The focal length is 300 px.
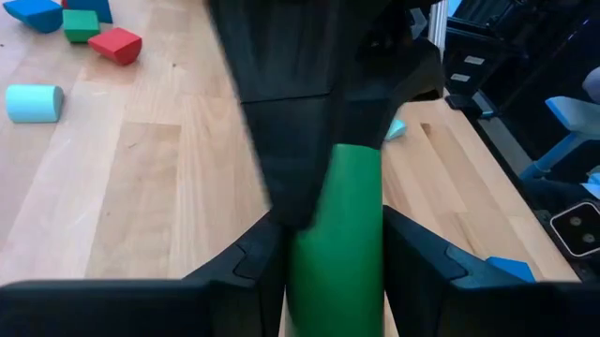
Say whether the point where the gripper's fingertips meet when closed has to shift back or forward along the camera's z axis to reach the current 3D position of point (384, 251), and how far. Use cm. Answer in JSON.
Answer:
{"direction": "back", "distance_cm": 2.0}

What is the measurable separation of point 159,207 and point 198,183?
0.035 metres

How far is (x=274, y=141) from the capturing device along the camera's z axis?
0.082m

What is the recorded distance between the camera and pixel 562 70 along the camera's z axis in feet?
5.407

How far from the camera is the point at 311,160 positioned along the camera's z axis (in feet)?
0.258

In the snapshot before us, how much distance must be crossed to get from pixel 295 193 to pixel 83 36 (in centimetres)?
34.0

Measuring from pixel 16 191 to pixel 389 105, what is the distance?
0.811ft

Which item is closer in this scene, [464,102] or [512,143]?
[464,102]

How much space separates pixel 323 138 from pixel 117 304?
5.6cm

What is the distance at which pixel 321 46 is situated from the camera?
2.96 inches

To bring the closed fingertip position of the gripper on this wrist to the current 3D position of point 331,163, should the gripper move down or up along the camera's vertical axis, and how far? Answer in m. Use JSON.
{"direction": "up", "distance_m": 0.021}

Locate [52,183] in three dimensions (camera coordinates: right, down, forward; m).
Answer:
(-0.179, 0.008, 0.214)

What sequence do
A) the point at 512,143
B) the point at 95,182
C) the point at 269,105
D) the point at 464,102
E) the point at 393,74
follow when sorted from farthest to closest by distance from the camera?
the point at 512,143 → the point at 464,102 → the point at 95,182 → the point at 393,74 → the point at 269,105

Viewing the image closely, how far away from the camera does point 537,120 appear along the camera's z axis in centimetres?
178.5

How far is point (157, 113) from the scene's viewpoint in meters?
0.281

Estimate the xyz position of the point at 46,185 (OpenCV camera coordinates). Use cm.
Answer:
(-18.1, 1.0, 21.2)

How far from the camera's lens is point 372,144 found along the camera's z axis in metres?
0.115

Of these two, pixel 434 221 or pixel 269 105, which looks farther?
pixel 434 221

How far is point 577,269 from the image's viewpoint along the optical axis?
296mm

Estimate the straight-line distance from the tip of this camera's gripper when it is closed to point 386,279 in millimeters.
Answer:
28

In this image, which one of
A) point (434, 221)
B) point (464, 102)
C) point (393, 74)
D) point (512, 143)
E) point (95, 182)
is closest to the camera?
point (393, 74)

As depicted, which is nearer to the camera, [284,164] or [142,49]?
[284,164]

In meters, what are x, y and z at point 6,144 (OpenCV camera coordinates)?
(-0.220, -0.020, 0.223)

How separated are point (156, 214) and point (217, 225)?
0.145 ft

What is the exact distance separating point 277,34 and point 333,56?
0.017 m

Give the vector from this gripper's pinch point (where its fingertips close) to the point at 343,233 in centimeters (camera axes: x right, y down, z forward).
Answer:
(0.1, -0.3, -2.9)

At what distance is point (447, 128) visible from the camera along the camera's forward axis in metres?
0.397
